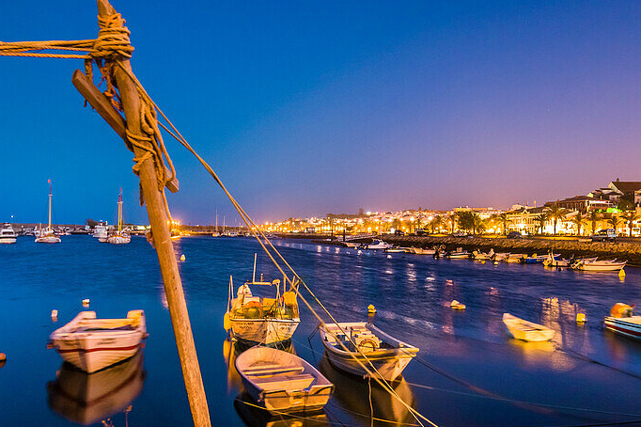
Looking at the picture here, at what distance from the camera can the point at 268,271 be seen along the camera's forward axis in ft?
180

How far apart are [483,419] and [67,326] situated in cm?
1355

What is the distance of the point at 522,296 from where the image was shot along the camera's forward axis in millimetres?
29523

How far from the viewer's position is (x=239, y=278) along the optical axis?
4466 centimetres

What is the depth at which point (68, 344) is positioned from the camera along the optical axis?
13.4 meters

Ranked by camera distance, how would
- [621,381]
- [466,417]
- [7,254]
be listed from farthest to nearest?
[7,254] > [621,381] > [466,417]

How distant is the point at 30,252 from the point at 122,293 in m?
55.3

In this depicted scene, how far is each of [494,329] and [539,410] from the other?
9.60 meters

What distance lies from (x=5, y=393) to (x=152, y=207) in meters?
12.8

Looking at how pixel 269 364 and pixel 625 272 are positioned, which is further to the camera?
pixel 625 272

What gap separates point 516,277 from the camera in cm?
4021

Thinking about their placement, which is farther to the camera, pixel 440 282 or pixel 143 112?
pixel 440 282

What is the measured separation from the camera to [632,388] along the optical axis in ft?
37.2

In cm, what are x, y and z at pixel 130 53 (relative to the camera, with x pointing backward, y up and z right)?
(-363, 129, -152)

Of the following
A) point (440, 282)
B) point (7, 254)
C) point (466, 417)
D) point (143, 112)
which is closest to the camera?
point (143, 112)

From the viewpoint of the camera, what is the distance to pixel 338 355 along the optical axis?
12.1m

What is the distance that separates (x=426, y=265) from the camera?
5665cm

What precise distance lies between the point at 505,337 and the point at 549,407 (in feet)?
25.5

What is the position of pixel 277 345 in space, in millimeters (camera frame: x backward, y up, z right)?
(-15873, -5070, -1521)

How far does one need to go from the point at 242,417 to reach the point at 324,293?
23184 millimetres

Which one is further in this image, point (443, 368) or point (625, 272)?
point (625, 272)

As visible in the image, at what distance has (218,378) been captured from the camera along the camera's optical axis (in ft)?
44.2

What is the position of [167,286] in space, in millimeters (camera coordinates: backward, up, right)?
(-3970, -687, -1371)
